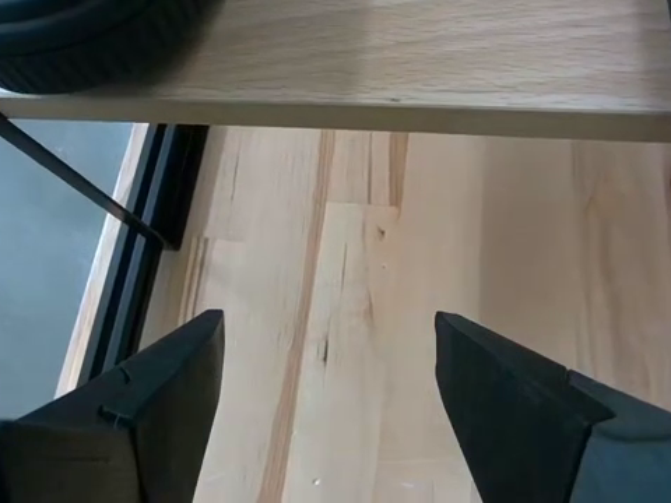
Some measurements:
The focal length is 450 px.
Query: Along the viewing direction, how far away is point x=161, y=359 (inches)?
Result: 2.9in
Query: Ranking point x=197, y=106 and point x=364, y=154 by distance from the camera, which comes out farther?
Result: point x=364, y=154
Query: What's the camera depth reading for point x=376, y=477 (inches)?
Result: 8.7in
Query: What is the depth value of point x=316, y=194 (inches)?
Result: 10.7in
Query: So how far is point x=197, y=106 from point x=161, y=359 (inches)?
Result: 3.2in
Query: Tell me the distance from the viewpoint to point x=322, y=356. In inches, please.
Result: 9.5in
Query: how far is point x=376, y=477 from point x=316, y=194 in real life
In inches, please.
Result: 6.1in
